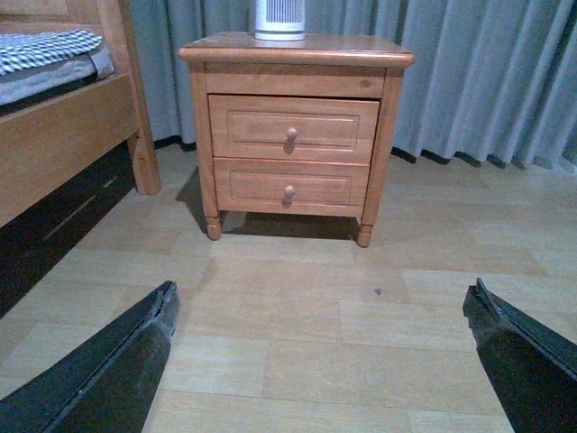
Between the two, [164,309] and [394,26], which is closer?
[164,309]

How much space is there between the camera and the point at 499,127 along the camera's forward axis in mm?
1336

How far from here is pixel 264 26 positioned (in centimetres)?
82.4

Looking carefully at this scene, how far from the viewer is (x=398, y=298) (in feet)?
2.656

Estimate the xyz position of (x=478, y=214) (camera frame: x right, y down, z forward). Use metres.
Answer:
(0.610, -0.024, 1.149)

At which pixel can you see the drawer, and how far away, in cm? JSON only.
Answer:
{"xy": [293, 129], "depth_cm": 79.7}

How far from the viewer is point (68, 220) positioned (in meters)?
1.033

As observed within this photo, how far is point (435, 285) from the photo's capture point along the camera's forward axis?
84.8 cm

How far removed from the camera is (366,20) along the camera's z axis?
108.8 centimetres

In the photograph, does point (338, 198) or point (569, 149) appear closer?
point (338, 198)

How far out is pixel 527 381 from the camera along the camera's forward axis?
78 mm

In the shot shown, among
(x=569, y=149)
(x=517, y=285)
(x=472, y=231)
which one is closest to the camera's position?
(x=517, y=285)

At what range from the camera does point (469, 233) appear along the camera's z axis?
3.435 feet

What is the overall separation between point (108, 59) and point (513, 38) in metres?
1.240

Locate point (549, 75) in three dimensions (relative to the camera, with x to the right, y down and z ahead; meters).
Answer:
(0.905, -0.507, 1.235)

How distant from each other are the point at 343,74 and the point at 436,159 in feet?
3.149

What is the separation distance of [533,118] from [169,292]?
1.598 metres

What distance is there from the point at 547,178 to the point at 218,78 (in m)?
1.343
